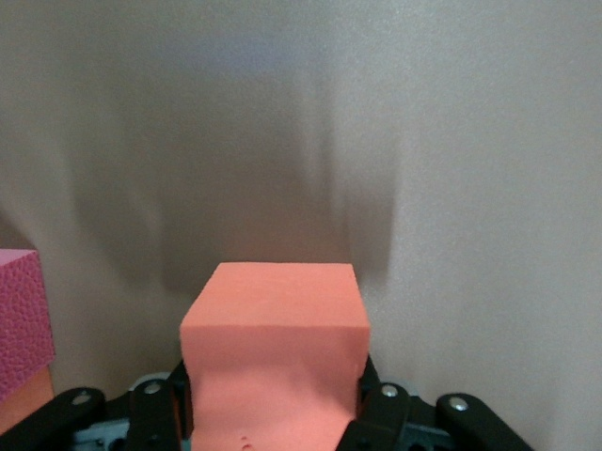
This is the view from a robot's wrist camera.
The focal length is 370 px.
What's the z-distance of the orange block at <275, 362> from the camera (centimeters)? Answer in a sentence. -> The depth is 11.8 cm.
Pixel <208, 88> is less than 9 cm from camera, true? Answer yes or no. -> no
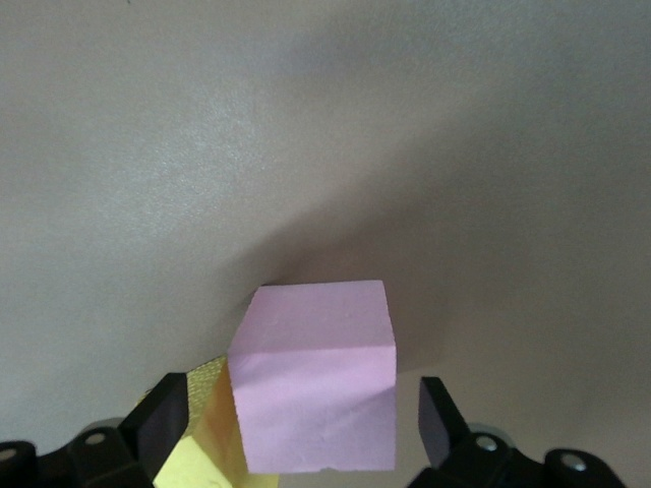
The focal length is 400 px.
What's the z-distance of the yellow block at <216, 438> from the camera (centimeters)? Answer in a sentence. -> The depth is 17.1 cm.
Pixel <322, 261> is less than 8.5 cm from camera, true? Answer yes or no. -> no
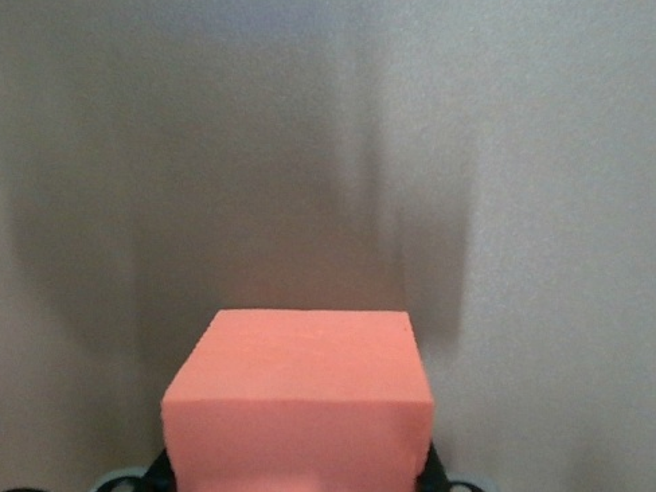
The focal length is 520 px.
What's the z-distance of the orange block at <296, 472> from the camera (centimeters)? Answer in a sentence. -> The depth is 11.7 cm.
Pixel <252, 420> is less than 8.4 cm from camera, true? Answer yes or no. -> no
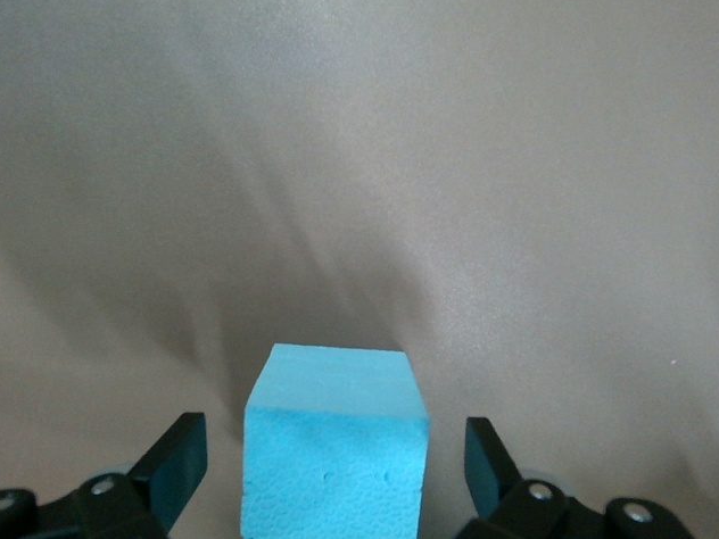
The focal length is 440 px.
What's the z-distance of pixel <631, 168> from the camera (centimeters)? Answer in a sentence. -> The depth is 18.9 cm.
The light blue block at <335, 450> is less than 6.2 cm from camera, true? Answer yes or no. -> no
